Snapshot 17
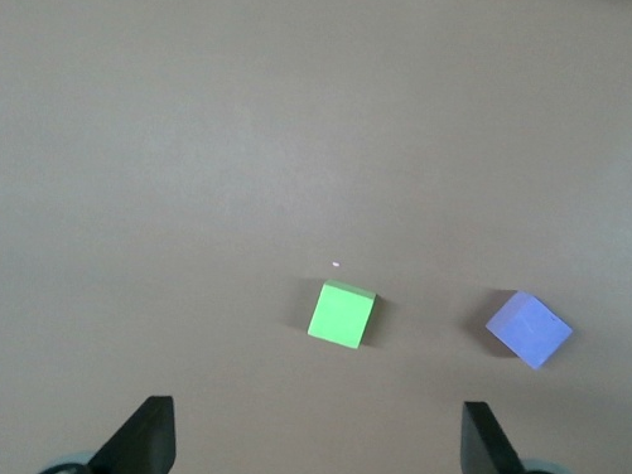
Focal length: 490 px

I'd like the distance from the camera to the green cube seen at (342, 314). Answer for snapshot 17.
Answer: roughly 55.0 centimetres
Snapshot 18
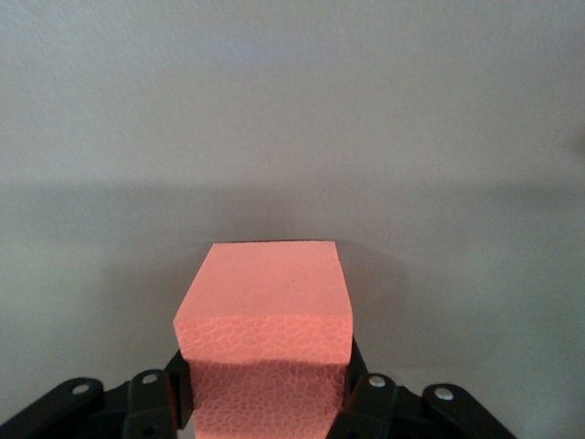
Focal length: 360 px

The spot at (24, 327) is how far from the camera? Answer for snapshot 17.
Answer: roughly 67.3 centimetres
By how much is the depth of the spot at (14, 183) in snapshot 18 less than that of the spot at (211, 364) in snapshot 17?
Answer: 45.7 centimetres
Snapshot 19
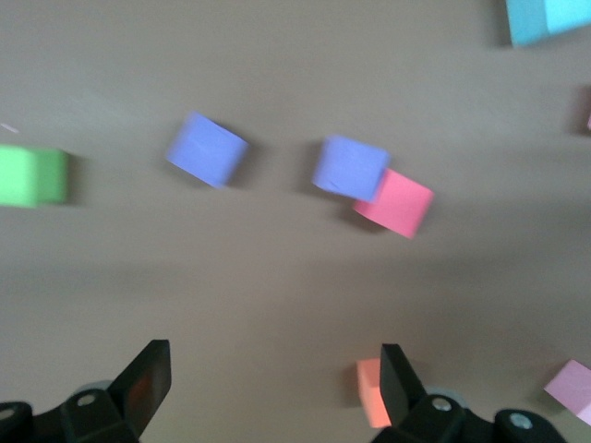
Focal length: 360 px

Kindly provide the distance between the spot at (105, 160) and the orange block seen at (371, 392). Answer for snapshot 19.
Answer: roughly 43.8 centimetres
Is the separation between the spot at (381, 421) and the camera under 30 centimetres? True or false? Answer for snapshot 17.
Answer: false
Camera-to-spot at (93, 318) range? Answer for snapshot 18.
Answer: roughly 20.2 centimetres
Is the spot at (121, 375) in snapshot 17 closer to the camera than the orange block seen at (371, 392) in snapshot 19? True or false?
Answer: false
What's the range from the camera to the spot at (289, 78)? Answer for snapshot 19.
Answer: roughly 43.0 centimetres
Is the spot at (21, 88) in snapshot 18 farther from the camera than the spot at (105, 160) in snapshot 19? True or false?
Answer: false
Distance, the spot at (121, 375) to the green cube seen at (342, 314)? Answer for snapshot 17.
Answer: roughly 31.5 centimetres
